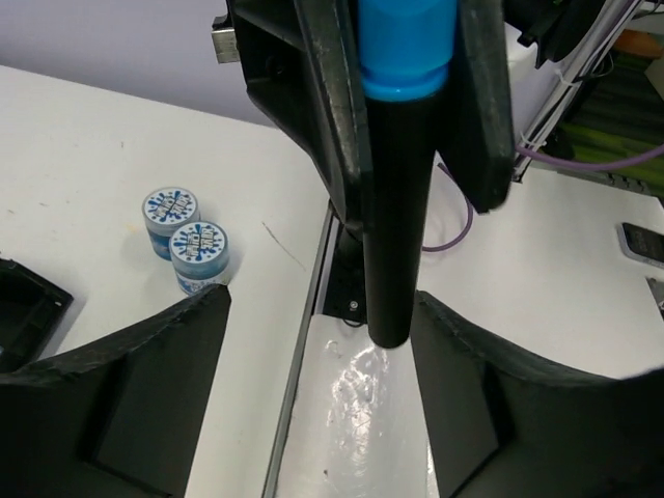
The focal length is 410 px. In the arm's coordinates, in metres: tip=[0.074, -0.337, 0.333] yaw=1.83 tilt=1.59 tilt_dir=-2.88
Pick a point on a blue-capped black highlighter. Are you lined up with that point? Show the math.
Blue-capped black highlighter: at (399, 208)
Going straight down, the gripper lands at: (271, 480)
Offset right in the picture ≈ 0.010 m
Offset up in the picture ≈ -0.022 m (as if seen from straight overhead; perspective puts the point's pixel above the landing spot)
Picture right, in the arm's axes = (cos(yaw), sin(yaw)) = (cos(1.83), sin(1.83)) = (-0.256, 0.967)
Picture up, in the arm's axes = (-sin(yaw), cos(yaw)) = (-0.967, -0.256)
Move = offset right × picture right + offset up × picture up = 0.010 × (-0.256, 0.967) + (-0.022) × (-0.967, -0.256) = (0.019, 0.015) m
New position = tip + move = (0.074, -0.337) + (0.019, 0.015) = (0.093, -0.322) m
Length of the move = √(0.019² + 0.015²) = 0.024 m
Lined up (within 0.02 m)? 0.024 ≥ 0.02, so no
